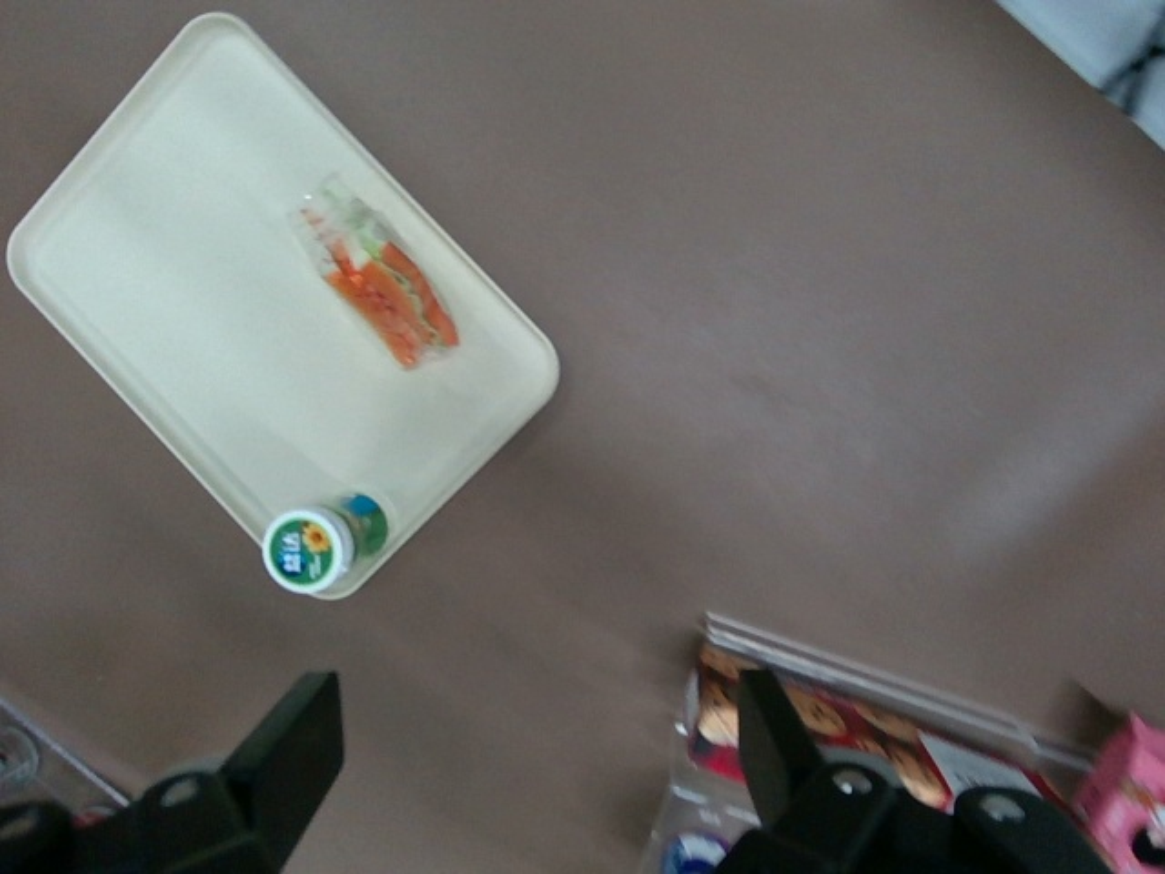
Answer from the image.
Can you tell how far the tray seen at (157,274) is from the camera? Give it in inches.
20.9 in

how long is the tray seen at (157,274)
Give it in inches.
15.3 in

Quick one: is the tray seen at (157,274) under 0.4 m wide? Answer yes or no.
yes

